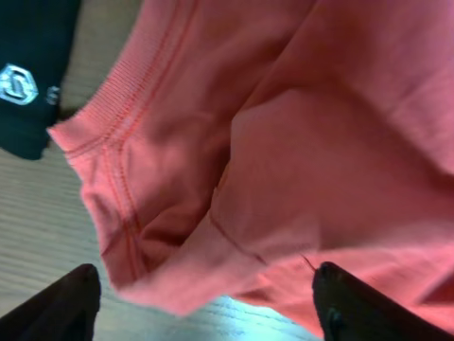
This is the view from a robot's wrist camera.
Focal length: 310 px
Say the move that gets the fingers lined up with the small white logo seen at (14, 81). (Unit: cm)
Left by 8.8 centimetres and up by 4.7 centimetres.
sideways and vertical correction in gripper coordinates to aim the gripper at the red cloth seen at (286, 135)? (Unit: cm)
Right by 3.5 centimetres and up by 2.6 centimetres.
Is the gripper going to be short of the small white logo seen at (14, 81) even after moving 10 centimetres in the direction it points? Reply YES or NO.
NO.
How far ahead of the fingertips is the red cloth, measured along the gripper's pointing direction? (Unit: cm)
5.8 centimetres.
